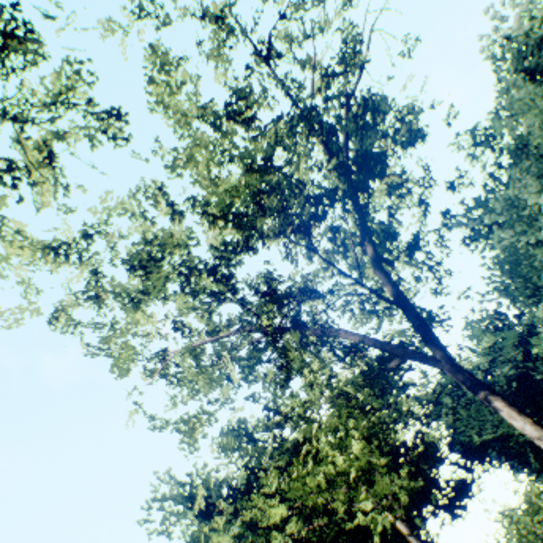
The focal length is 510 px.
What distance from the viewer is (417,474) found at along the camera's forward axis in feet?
157

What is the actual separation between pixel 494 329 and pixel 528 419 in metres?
43.4

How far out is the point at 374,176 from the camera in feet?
66.3

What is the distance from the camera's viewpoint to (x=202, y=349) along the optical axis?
21.8 meters

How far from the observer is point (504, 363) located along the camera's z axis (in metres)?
51.9

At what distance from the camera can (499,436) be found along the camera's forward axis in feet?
161

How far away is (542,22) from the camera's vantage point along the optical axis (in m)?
38.6

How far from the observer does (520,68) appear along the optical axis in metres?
39.9

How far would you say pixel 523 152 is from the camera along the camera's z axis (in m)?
39.2

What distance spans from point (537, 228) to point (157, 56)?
930 inches

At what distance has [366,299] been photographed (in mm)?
24784

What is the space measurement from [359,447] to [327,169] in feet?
48.3

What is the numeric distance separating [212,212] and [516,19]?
33.4 m

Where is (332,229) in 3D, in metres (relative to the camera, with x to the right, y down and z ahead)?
(2.45, -1.47, 20.50)

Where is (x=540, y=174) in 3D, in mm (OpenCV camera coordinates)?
(14799, -5028, 28508)

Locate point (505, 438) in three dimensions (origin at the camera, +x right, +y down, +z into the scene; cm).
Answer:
(2309, 1659, 4727)
